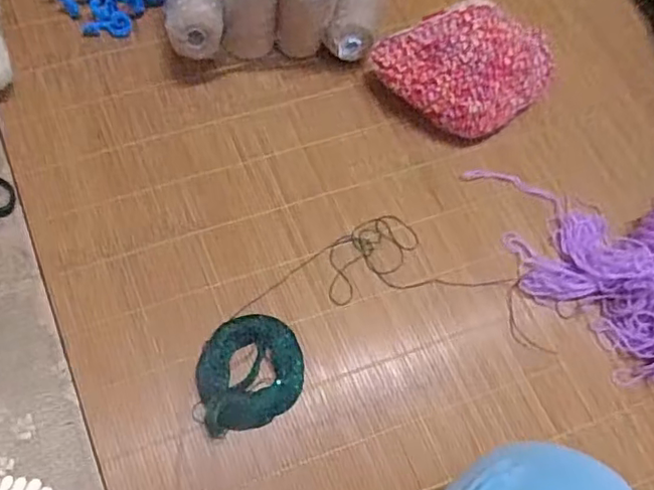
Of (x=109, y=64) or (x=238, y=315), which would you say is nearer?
(x=238, y=315)

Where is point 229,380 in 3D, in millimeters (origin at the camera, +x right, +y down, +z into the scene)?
(-88, 122, 514)

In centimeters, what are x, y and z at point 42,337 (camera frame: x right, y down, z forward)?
(-26.1, 8.4, 50.7)

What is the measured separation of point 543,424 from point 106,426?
1.312ft

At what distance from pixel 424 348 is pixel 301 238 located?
0.530 feet

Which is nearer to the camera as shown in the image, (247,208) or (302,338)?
(302,338)

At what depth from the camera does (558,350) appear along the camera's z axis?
1.935ft

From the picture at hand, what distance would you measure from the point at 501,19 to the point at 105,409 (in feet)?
1.82

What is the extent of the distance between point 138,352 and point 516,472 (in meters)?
0.33

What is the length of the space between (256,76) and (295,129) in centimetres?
8.2

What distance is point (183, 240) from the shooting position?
57.8cm

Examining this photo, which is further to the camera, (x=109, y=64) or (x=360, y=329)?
(x=109, y=64)

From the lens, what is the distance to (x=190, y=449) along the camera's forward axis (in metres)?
0.48

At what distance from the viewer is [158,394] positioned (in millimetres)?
501

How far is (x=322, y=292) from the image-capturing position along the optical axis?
0.57m

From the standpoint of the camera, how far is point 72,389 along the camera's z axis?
49.1 centimetres

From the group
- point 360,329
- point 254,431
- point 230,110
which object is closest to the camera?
point 254,431

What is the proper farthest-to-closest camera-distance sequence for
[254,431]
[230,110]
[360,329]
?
[230,110]
[360,329]
[254,431]

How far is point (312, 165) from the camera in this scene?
0.64 metres

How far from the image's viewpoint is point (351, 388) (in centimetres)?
53.8

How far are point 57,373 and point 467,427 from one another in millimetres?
376

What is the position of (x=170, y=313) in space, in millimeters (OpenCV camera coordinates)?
(-148, 64, 538)

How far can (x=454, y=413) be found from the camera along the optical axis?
1.789ft
